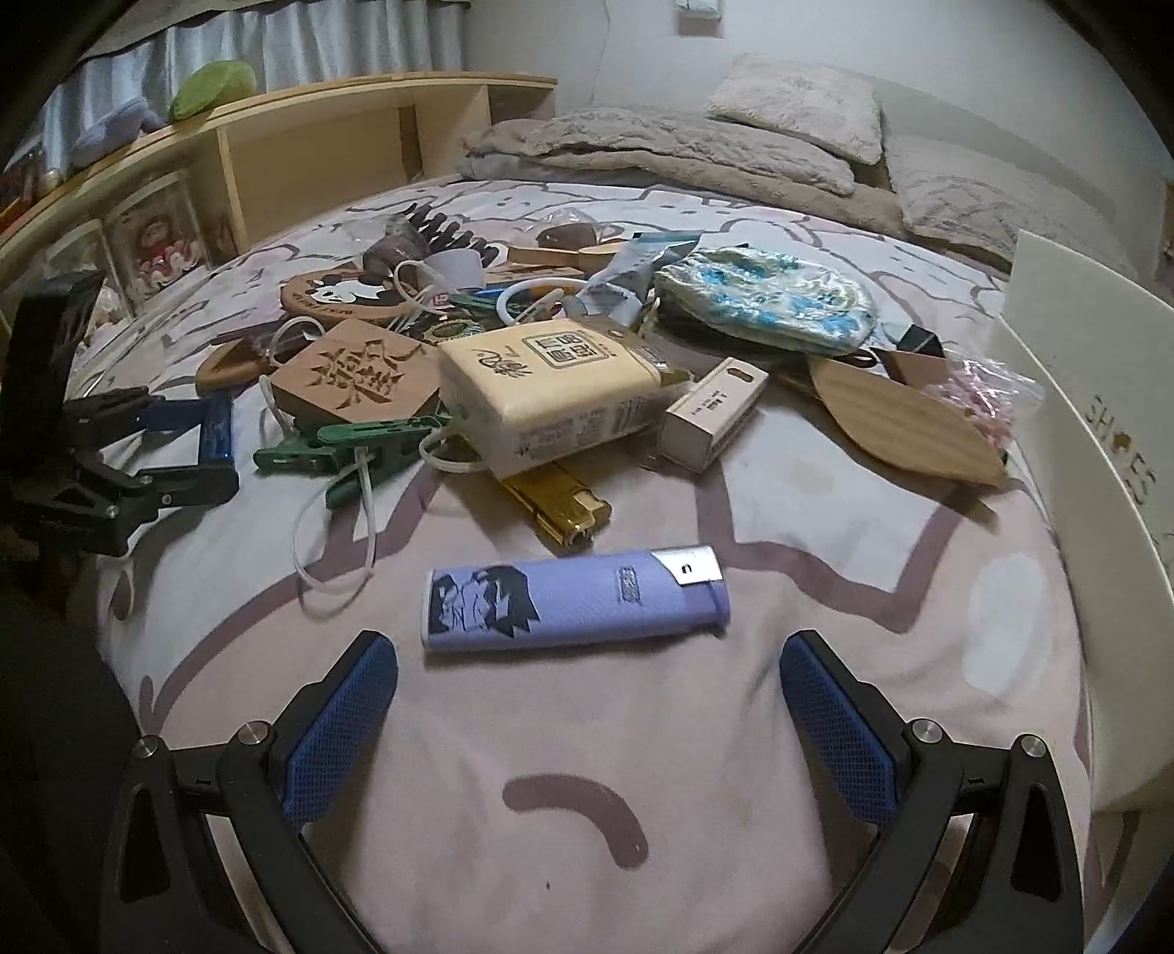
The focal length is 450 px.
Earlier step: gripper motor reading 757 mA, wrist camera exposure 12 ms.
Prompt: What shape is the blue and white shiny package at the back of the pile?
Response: Round

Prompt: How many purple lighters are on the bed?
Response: One

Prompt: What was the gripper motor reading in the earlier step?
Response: 757 mA

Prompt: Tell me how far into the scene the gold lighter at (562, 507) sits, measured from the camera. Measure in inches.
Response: about 5.3 inches

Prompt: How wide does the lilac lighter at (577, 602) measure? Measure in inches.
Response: about 0.9 inches

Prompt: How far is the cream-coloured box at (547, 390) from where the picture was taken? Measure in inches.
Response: about 5.1 inches

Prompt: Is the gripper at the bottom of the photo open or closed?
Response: Open

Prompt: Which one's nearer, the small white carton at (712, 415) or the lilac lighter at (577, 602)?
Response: the lilac lighter

